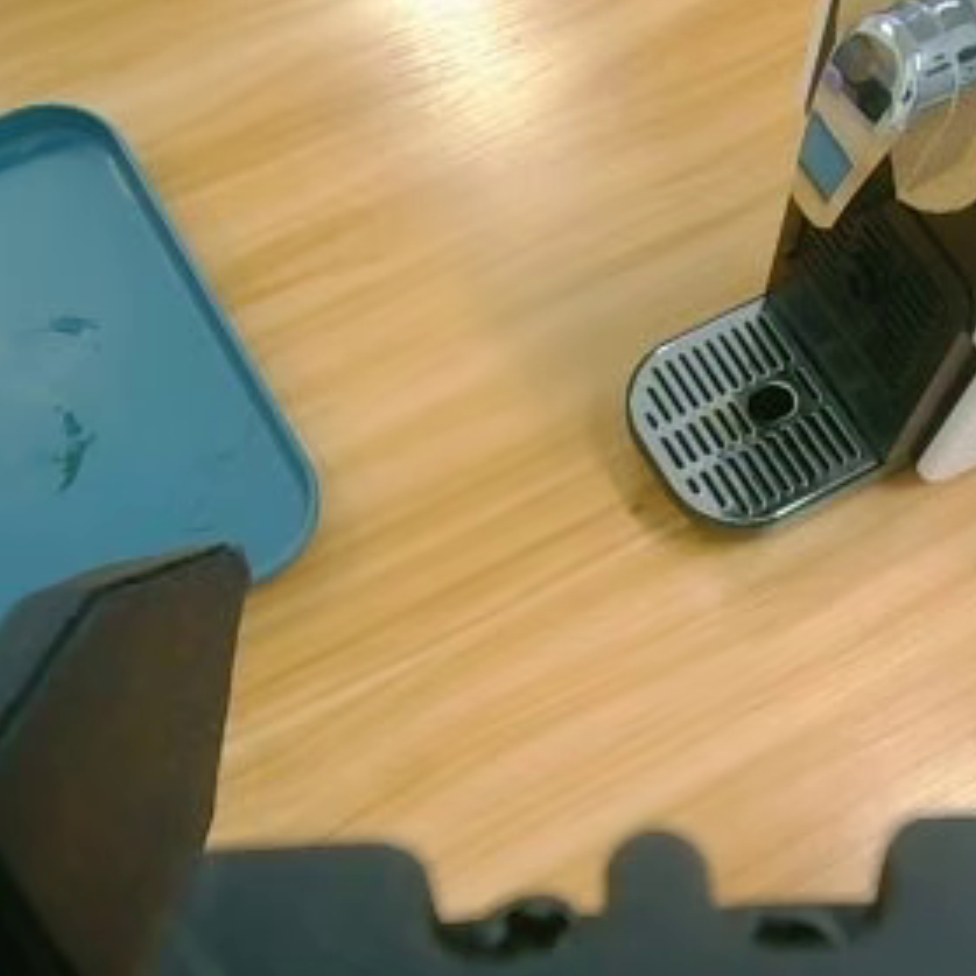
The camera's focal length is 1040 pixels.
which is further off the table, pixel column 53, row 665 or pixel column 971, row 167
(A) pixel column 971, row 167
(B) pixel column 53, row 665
(B) pixel column 53, row 665
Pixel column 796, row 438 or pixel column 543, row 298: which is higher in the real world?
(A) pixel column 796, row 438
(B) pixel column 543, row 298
(A) pixel column 796, row 438
